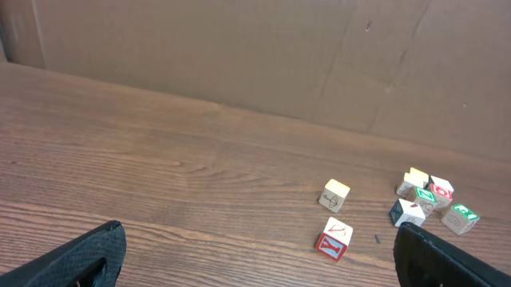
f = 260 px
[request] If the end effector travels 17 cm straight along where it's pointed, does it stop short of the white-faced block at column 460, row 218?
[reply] yep
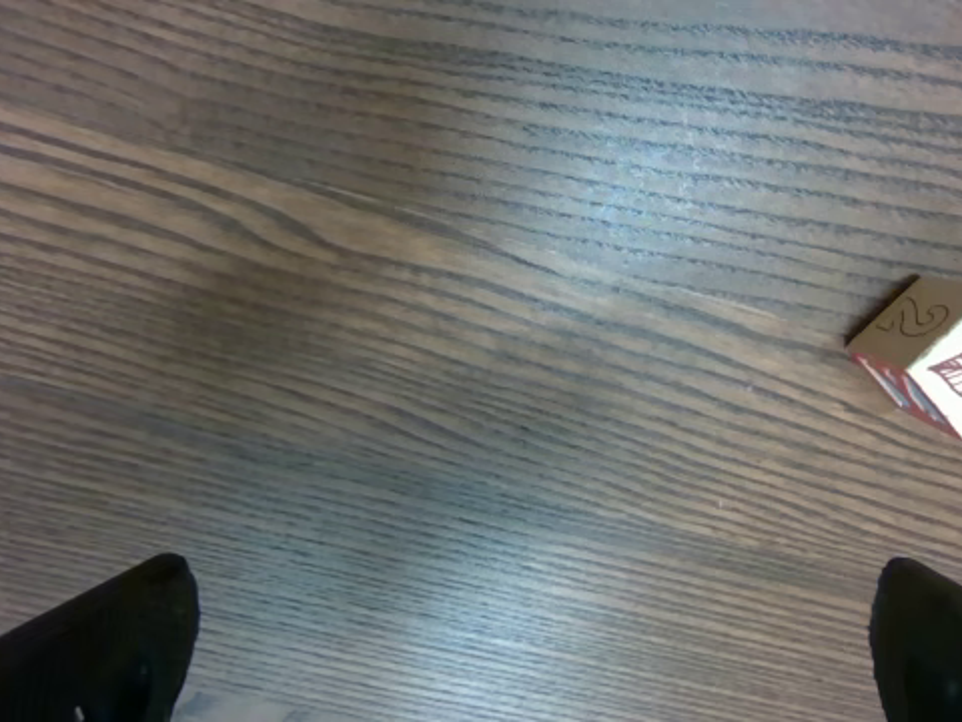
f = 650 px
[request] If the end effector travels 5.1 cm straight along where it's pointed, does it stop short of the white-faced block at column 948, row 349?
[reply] yep
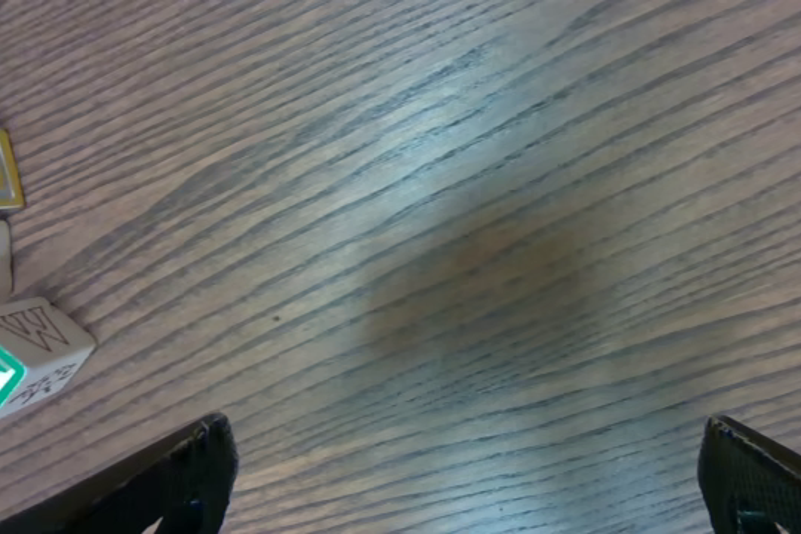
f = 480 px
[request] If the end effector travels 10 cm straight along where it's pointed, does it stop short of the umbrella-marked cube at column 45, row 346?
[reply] nope
